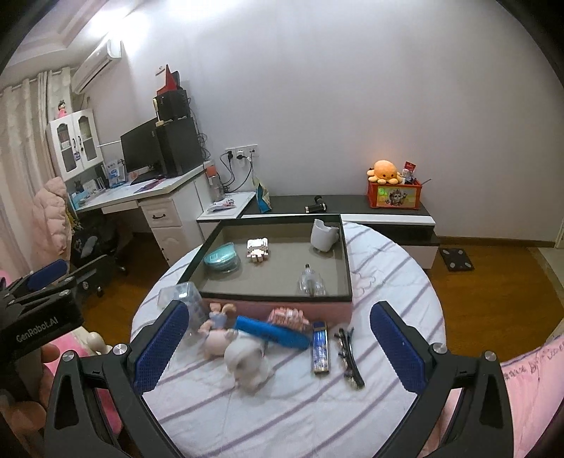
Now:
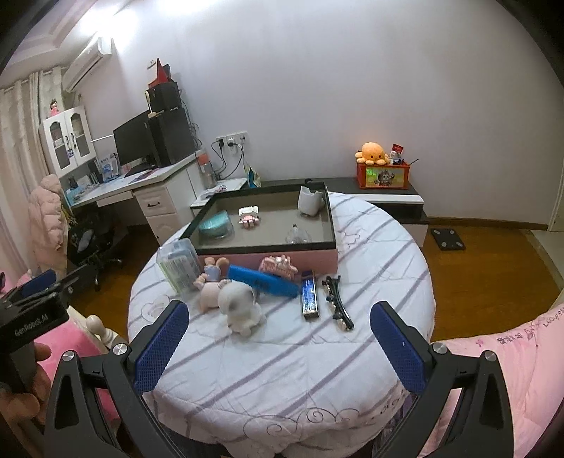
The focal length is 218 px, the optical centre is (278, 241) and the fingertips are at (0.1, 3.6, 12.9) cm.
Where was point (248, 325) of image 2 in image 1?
[256, 382]
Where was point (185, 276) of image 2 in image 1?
[188, 319]
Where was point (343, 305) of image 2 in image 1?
[355, 362]
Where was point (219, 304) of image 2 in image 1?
[226, 359]
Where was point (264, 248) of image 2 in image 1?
[274, 298]
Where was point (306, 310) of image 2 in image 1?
[316, 367]
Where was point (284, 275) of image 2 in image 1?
[295, 328]
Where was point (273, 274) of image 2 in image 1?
[283, 327]
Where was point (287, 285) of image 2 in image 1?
[297, 339]
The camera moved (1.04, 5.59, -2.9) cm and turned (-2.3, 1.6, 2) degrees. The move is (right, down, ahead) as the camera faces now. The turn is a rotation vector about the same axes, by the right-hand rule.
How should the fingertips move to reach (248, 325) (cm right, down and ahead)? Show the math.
Match in image 1: (256, 382)
Lens distortion: too large to triangulate
Depth ≈ 25.6 cm
Right of the camera ≈ -3.7 cm
Down from the camera ≈ 10.5 cm
Offset = (right, down, depth) − fingertips = (-3.7, 10.5, 25.6) − (0.1, 3.6, 12.9) = (-3.8, 6.9, 12.7) cm
Would the fingertips close on that exact spot? no
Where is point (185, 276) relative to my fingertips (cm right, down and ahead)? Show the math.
Match in image 1: (188, 319)
Lens distortion: too large to triangulate
Depth ≈ 32.3 cm
Right of the camera ≈ -14.8 cm
Down from the camera ≈ 5.6 cm
Offset = (right, down, depth) − fingertips = (-14.8, 5.6, 32.3) − (0.1, 3.6, 12.9) = (-14.9, 2.0, 19.4) cm
Would the fingertips close on that exact spot? no
